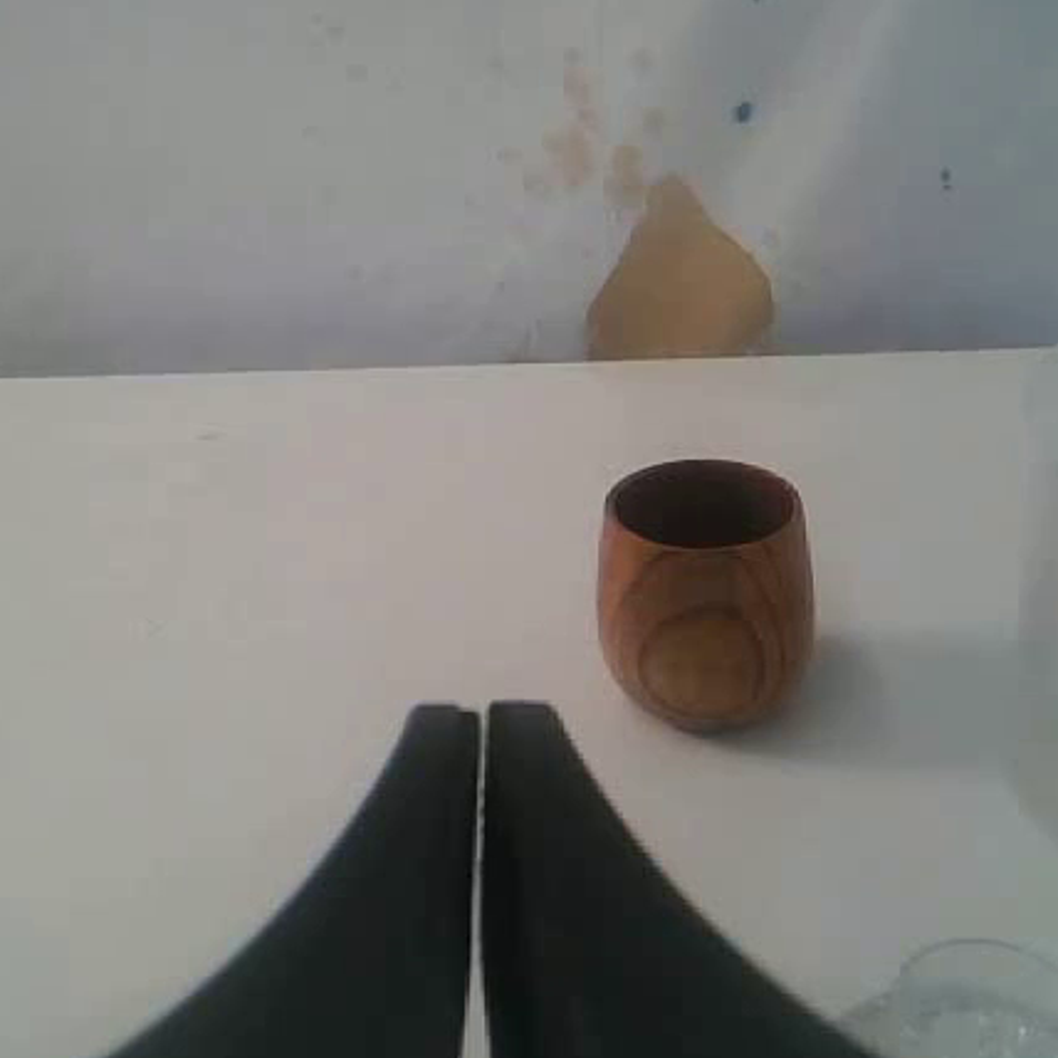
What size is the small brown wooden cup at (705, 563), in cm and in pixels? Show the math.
Real span: about 9.6 cm
Endpoints: (705, 461), (705, 730)
Apparent span = 730 - 461 = 269 px
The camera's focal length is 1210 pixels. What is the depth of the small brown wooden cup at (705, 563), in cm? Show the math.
Depth = focal length * real span / apparent span = 1210 * 9.6 / 269 = 43.2 cm
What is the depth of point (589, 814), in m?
0.093
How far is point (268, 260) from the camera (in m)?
0.815
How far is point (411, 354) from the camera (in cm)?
83.7
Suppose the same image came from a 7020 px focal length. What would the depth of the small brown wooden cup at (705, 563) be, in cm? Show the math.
Depth = focal length * real span / apparent span = 7020 * 9.6 / 269 = 250.5 cm
